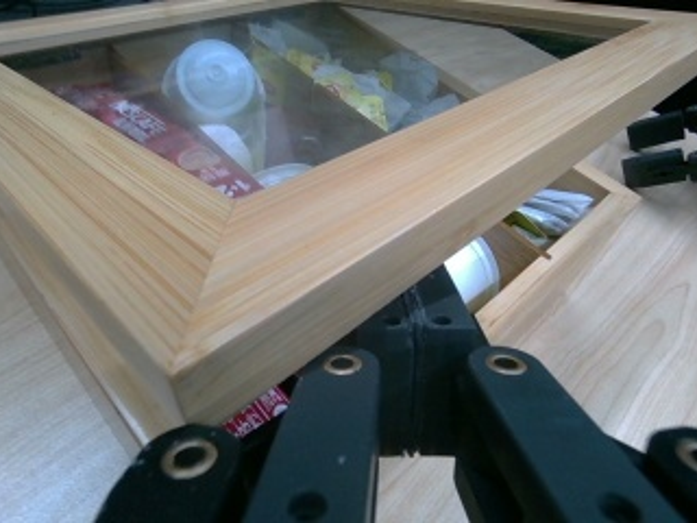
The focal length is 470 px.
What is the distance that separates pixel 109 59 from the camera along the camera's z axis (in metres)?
0.211

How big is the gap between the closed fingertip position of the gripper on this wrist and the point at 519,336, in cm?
16.0

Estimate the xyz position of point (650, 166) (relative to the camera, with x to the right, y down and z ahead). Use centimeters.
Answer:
(22.3, -7.0, 34.7)

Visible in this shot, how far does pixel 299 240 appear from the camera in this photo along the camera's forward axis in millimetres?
73

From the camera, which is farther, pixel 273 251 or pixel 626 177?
pixel 626 177

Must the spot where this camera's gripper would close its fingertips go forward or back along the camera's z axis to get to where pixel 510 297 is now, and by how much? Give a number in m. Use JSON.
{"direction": "forward", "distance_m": 0.052}

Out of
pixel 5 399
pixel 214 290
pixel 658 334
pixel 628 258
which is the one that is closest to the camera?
pixel 214 290

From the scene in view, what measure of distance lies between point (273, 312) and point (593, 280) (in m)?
0.280

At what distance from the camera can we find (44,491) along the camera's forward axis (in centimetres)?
16.5

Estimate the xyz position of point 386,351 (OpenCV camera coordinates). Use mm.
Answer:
(6, 15, 78)

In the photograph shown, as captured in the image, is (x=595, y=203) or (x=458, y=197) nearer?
(x=458, y=197)

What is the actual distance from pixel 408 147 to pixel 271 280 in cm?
4.7

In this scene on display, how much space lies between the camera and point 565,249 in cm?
18.8

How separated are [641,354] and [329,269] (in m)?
0.256

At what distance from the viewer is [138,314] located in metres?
0.061

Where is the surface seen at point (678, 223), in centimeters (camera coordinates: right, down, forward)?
(24.5, -2.8, 34.8)

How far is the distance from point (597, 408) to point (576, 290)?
0.076m

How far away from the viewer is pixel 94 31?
21.8 centimetres

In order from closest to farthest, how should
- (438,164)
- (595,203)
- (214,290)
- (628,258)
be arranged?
(214,290) → (438,164) → (595,203) → (628,258)

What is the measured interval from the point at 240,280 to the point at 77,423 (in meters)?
0.157

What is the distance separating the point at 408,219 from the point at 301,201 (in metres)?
0.019

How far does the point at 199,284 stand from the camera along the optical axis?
0.215 feet

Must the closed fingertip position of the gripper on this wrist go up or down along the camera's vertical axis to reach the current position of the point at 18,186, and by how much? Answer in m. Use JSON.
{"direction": "up", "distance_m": 0.021}

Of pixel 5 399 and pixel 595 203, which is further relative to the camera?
pixel 595 203

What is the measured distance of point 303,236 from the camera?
0.243 feet

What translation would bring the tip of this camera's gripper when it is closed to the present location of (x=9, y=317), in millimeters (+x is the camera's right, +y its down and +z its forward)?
(-157, 17, 91)

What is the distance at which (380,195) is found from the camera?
3.29 inches
